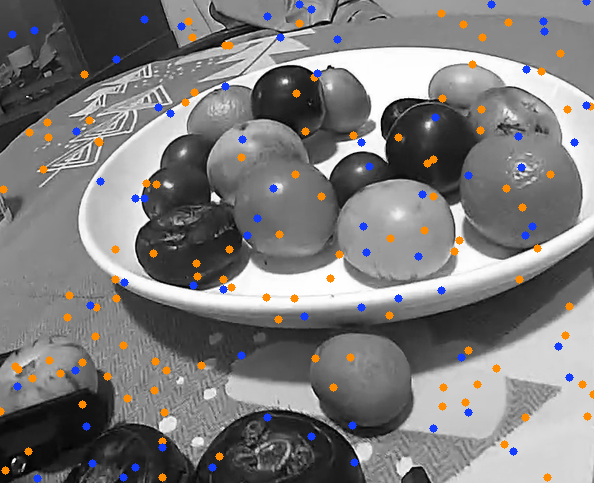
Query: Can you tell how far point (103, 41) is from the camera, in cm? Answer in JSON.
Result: {"result_cm": 113.8}
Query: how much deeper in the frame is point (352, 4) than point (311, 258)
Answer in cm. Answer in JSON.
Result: {"result_cm": 77.2}
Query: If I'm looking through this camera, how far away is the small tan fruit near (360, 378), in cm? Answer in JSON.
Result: {"result_cm": 12.2}
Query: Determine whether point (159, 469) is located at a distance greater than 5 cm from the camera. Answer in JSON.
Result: {"result": true}
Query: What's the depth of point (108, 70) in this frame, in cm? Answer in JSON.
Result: {"result_cm": 112.7}
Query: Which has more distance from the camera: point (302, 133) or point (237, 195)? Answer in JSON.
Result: {"result": "point (302, 133)"}
